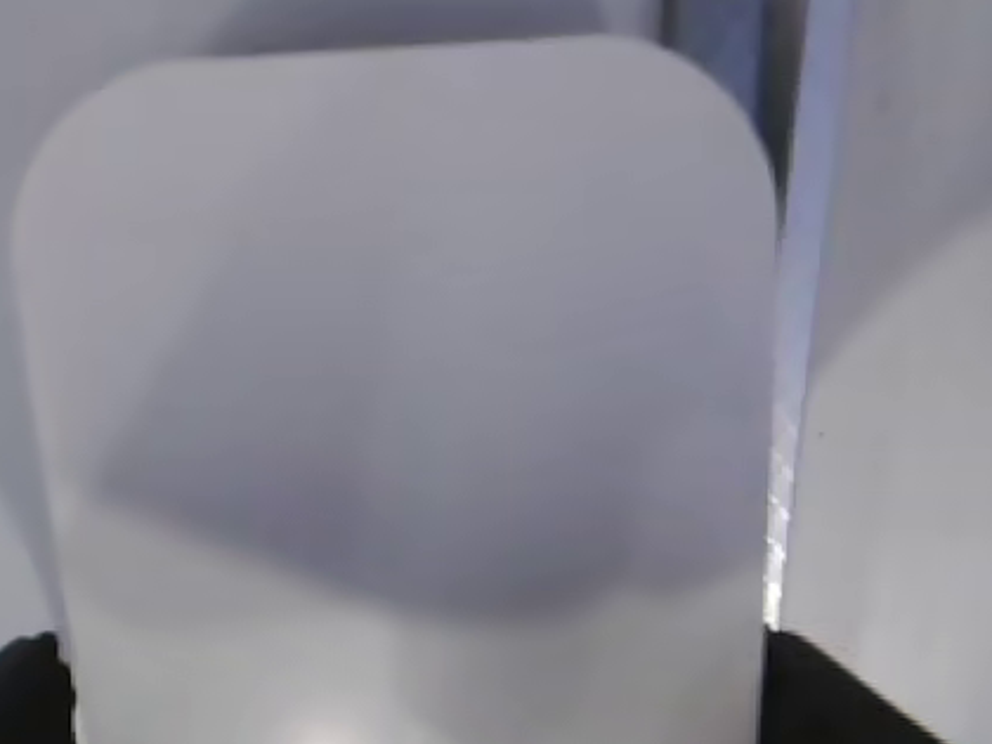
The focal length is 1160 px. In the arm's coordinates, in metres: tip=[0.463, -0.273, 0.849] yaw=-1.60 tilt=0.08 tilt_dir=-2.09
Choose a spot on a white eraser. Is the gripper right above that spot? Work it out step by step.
White eraser: at (405, 532)
Spot straight below the gripper: (398, 705)
Offset right in the image: about 0.000 m
Offset up in the image: about 0.028 m
Image right, in the arm's axes = (cos(yaw), sin(yaw)) = (cos(-1.60), sin(-1.60)) = (-0.029, -1.000)
Image up, in the arm's axes = (-sin(yaw), cos(yaw)) = (1.000, -0.029)
Move = offset right * image right + offset up * image up = 0.000 * (-0.029, -1.000) + 0.028 * (1.000, -0.029) = (0.028, -0.001) m
Goal = tip + move = (0.463, -0.273) + (0.028, -0.001) = (0.491, -0.274) m
Distance to move = sqrt(0.028^2 + (-0.001)^2) = 0.028 m
Lined up (within 0.02 m)? 0.028 >= 0.02, so no
